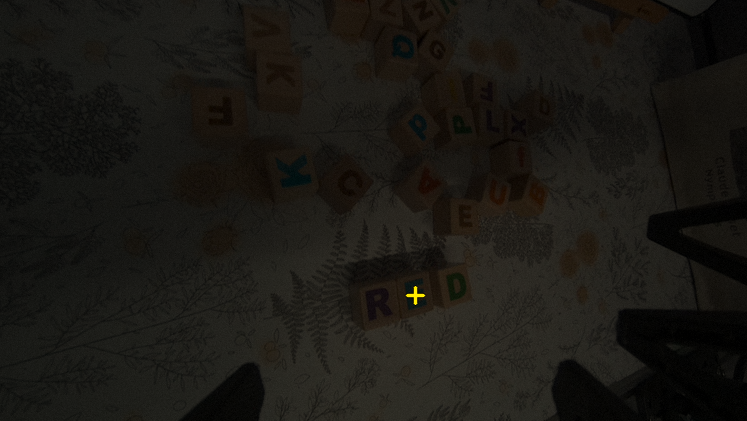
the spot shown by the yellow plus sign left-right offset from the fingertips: 8 mm right
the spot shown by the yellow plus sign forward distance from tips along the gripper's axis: 119 mm
